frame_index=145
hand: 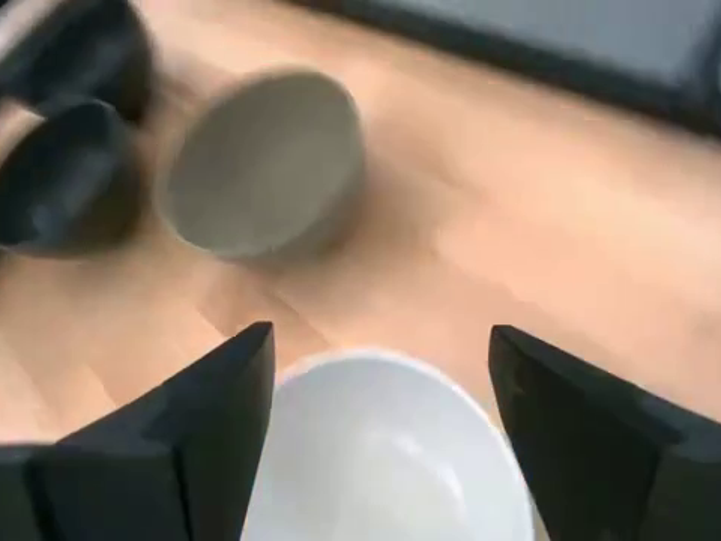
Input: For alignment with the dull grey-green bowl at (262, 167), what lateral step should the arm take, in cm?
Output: 7.7 centimetres left or so.
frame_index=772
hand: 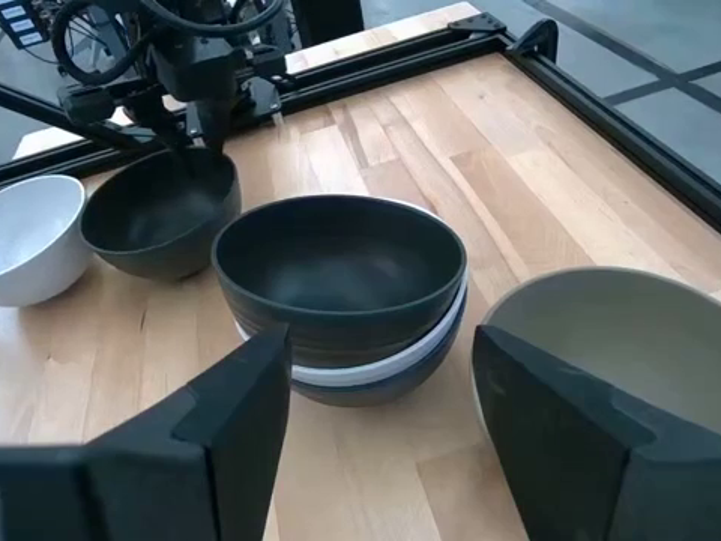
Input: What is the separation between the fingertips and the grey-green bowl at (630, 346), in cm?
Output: approx 26.2 centimetres
